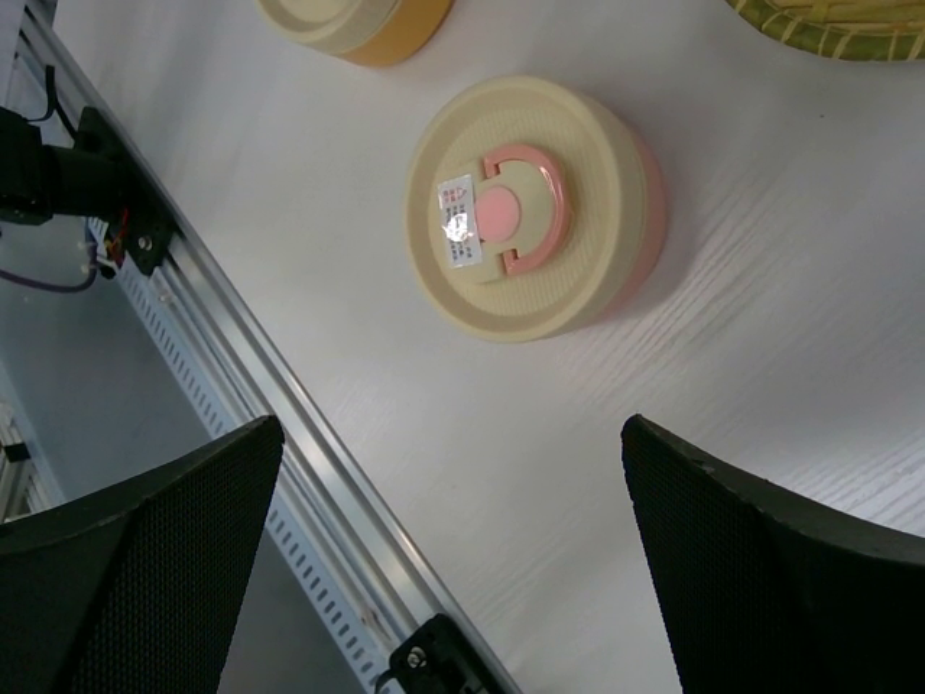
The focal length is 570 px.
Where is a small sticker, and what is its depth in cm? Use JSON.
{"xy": [454, 194], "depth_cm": 26.2}
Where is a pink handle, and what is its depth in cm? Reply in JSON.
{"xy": [512, 152], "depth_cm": 24.2}
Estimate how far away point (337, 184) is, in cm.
39.5
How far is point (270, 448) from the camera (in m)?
0.14
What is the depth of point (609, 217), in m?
0.22
